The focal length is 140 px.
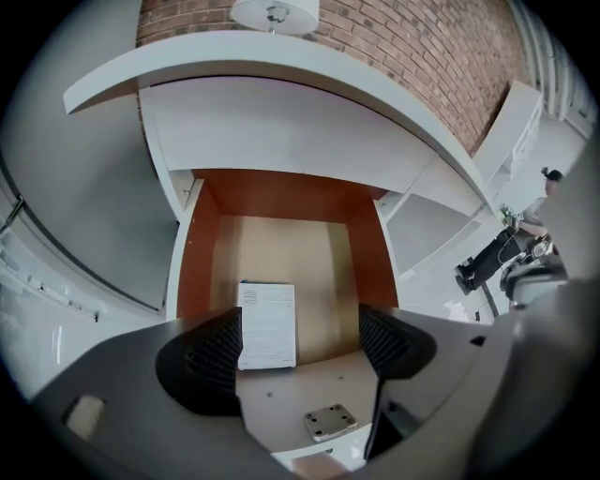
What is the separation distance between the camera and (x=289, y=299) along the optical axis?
0.220 meters

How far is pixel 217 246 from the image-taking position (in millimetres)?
233

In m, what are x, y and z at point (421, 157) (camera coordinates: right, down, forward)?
(0.153, -0.103, 0.136)

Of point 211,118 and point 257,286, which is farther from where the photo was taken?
point 257,286

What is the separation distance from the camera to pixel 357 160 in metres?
0.134

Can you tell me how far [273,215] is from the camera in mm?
277

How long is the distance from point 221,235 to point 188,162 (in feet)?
0.530

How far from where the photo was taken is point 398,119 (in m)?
0.097

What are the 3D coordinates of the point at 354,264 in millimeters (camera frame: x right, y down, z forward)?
(109, 55, 282)

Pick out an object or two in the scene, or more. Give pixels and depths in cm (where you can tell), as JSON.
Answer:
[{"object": "drawer", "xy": [309, 263], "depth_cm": 27.0}, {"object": "desk", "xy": [280, 67]}]

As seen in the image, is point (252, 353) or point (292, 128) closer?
point (292, 128)

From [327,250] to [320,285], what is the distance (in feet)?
0.239

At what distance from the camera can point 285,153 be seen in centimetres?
11.8

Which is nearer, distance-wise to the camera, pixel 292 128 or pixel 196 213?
pixel 292 128

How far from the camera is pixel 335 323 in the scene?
0.773 ft

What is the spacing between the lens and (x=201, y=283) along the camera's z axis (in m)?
0.172

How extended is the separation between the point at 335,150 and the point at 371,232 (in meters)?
0.169

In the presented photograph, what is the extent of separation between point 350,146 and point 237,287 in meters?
0.251
